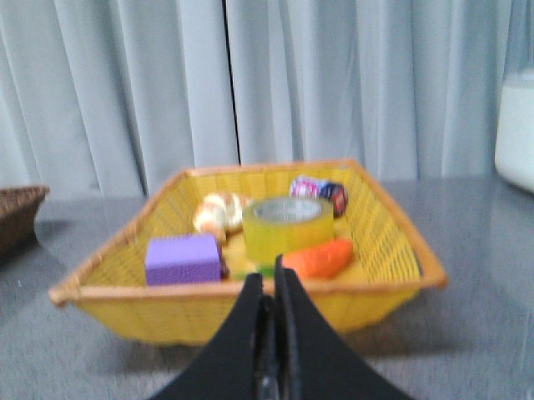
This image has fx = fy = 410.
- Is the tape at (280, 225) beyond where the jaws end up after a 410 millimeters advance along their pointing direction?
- No.
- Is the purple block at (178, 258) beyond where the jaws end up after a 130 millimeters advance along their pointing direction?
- Yes.
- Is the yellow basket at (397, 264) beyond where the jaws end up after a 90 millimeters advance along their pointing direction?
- Yes.
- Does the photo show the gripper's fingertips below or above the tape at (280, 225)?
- Below.
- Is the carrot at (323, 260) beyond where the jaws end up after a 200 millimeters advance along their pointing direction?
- Yes.
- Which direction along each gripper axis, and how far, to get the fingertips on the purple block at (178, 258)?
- Left: 3.0 inches, then down: 4.1 inches, then forward: 8.0 inches.
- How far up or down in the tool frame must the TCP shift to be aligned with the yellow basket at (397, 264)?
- Down: 4.5 inches.
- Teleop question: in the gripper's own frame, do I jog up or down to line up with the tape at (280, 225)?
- Down.
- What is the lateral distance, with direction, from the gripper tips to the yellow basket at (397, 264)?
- Right: 4.4 inches.
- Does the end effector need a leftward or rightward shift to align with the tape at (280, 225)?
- Right.
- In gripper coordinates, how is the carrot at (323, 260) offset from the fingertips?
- Right: 2.0 inches, then down: 5.2 inches, then forward: 9.8 inches.
